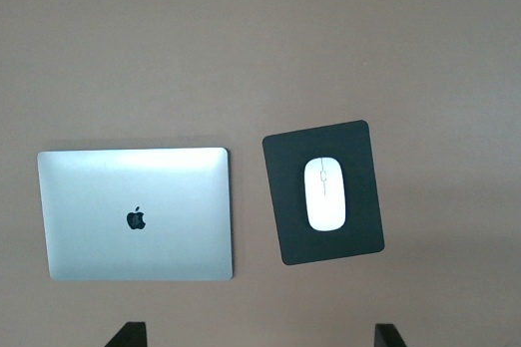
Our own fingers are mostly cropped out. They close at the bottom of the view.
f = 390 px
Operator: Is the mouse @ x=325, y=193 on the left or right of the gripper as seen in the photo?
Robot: right
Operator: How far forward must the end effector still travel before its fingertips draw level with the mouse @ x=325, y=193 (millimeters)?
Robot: 421 mm
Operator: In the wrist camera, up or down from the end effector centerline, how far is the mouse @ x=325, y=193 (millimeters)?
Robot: up: 31 mm
